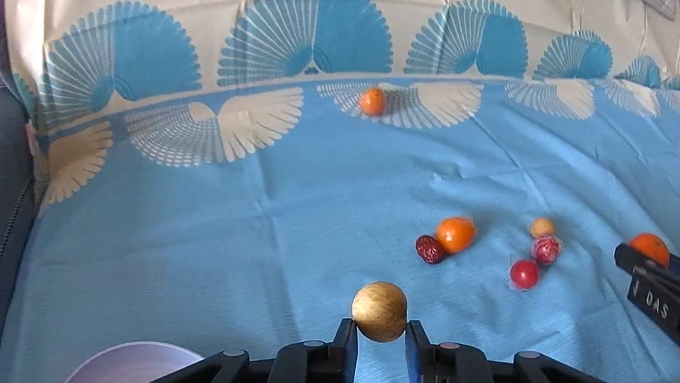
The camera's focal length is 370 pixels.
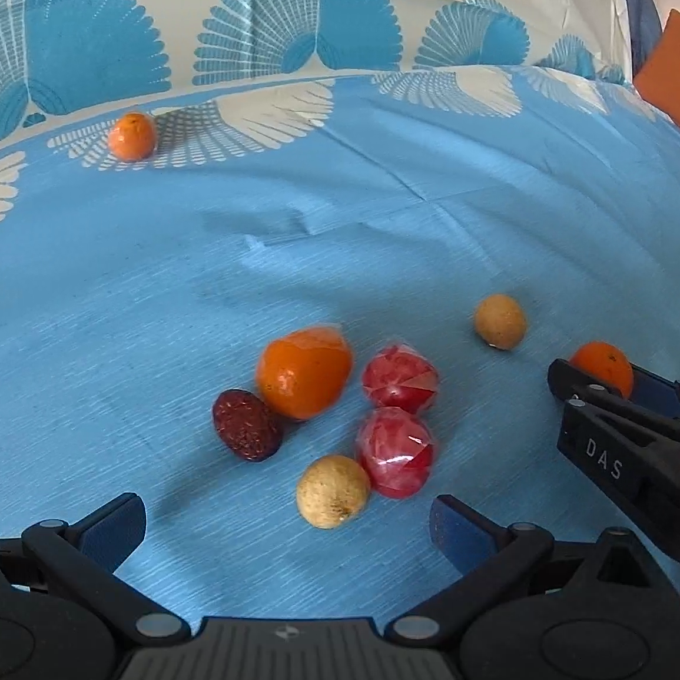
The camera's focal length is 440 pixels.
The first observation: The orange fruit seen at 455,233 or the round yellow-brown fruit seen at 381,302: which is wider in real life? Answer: the orange fruit
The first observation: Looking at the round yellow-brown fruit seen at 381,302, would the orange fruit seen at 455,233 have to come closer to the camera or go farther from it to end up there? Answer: closer
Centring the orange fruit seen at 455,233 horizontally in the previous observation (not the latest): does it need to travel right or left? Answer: left
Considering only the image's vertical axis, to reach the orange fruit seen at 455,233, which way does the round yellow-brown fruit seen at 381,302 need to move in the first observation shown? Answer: up
